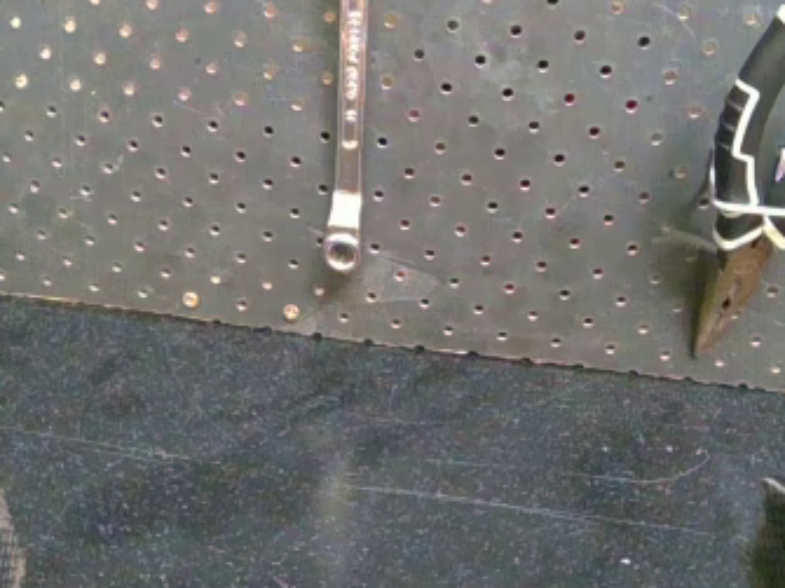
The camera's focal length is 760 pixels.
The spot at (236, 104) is 12 centimeters above the table.
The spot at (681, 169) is 11 centimeters above the table.
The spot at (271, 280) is 3 centimeters above the table.
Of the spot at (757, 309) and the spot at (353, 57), the spot at (353, 57) is higher.
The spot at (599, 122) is 12 centimeters above the table.
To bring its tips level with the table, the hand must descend 15 centimeters.
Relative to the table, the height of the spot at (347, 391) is 0 centimeters.
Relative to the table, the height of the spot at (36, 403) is 0 centimeters.
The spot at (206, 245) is 4 centimeters above the table.
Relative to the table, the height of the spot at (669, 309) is 4 centimeters.
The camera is 23 centimeters above the table.
